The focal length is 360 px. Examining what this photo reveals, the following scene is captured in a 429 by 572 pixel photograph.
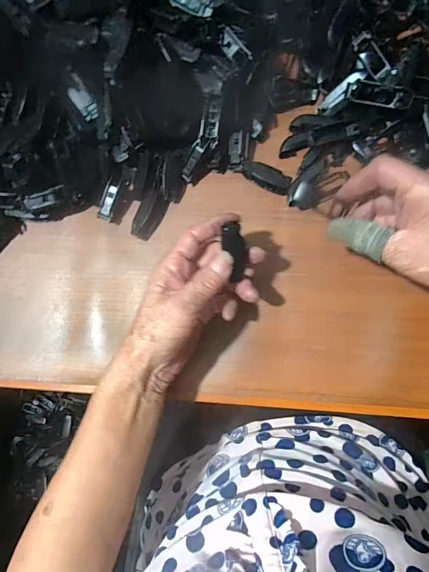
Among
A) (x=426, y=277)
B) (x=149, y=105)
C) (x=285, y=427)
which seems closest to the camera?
(x=426, y=277)

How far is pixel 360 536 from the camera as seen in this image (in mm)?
278

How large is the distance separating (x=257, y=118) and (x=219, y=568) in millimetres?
394

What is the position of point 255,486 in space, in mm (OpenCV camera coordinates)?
(39, 192, 343)

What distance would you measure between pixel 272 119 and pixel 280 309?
0.193 metres

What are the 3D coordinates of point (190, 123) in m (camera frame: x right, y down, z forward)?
(-0.023, -0.154, 0.351)

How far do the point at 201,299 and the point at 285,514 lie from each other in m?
0.193

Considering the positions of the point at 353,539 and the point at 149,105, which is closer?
the point at 353,539

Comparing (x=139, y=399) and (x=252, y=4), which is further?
(x=252, y=4)

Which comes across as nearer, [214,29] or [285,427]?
[214,29]

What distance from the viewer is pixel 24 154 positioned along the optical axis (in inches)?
13.18

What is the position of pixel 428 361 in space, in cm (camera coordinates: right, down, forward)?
(20.8, 7.3, 35.1)

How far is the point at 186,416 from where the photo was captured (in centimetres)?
48.0

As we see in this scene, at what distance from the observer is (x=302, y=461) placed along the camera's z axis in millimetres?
367

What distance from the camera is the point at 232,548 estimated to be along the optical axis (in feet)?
0.940

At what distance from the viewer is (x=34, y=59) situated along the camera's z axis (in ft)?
1.062

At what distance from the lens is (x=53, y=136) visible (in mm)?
332

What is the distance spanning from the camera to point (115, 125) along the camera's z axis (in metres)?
0.338

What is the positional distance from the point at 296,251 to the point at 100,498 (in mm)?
272

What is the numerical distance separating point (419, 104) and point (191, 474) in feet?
1.508

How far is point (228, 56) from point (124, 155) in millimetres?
134

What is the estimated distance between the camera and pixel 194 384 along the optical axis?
1.158ft

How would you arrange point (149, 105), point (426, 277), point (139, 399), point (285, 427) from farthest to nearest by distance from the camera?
point (285, 427), point (149, 105), point (139, 399), point (426, 277)
